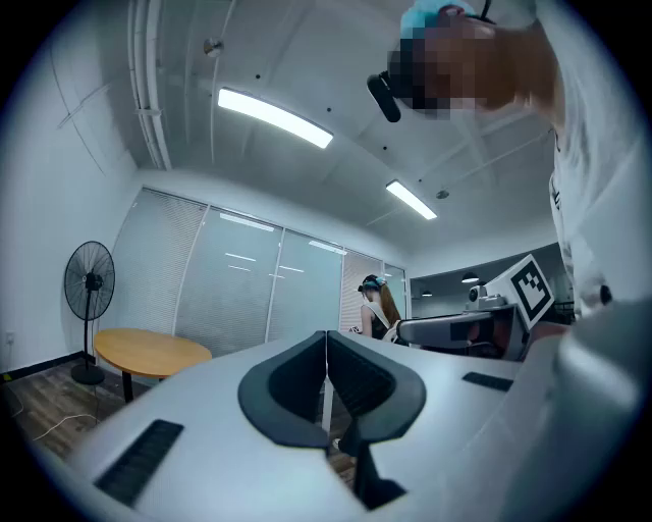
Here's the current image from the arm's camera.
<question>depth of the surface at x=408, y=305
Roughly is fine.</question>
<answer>Around 331 centimetres.</answer>
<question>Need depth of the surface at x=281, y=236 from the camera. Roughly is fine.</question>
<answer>Around 212 centimetres.</answer>
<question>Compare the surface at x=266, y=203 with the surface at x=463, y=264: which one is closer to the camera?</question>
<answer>The surface at x=266, y=203.</answer>
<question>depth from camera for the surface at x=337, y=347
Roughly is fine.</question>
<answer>Around 10 centimetres.</answer>
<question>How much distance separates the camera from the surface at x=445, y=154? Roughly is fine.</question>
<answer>Around 188 centimetres.</answer>
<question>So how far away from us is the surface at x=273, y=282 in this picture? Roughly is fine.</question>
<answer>Around 191 centimetres.</answer>
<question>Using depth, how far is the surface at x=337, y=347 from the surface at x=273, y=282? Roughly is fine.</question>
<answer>Around 195 centimetres.</answer>
